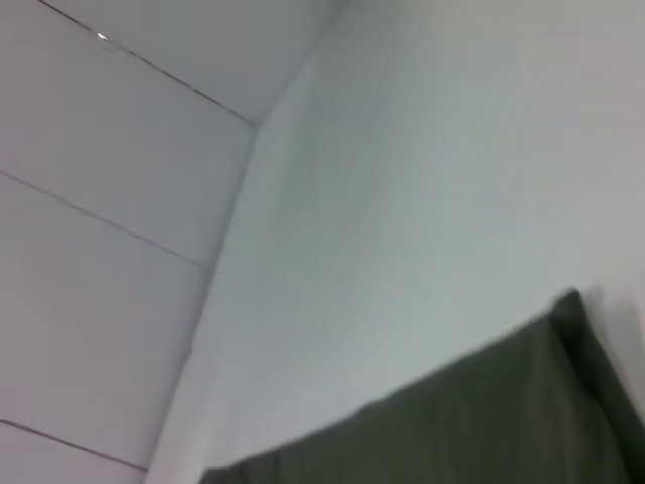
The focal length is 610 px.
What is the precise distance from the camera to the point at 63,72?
1220 mm

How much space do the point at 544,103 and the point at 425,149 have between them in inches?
6.12

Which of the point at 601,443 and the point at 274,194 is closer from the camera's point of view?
the point at 601,443

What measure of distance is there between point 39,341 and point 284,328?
52.4 cm

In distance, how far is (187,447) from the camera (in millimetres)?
856

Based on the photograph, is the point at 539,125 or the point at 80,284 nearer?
the point at 539,125

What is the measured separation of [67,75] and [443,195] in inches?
38.72

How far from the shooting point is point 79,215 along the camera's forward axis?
1131 mm

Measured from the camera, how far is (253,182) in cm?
123.5

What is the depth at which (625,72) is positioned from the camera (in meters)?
0.38

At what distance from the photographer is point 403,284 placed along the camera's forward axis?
0.51 metres

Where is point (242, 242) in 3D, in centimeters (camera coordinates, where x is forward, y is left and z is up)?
(109.6, 15.4, 0.5)

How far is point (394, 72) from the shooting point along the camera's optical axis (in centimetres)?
75.8

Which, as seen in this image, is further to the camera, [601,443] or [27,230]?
[27,230]

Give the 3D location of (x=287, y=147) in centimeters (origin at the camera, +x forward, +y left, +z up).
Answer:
(109.0, 7.2, 17.5)

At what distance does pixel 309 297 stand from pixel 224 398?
22.3cm

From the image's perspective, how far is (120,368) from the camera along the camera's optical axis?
1064 millimetres

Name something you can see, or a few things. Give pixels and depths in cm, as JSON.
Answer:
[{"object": "shirt", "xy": [474, 413], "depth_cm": 35.6}]
